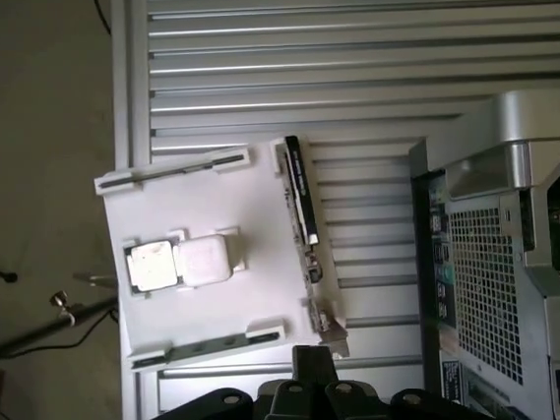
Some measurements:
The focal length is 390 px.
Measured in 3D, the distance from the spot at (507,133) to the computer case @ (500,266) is 8.9 centimeters.
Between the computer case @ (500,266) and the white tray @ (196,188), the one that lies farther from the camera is the white tray.
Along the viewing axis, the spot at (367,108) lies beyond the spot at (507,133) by 17.2 centimeters.
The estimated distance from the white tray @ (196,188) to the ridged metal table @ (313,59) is 17.7 centimeters.
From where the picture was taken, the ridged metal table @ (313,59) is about 39.7 centimeters away.
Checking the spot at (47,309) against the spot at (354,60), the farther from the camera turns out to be the spot at (47,309).
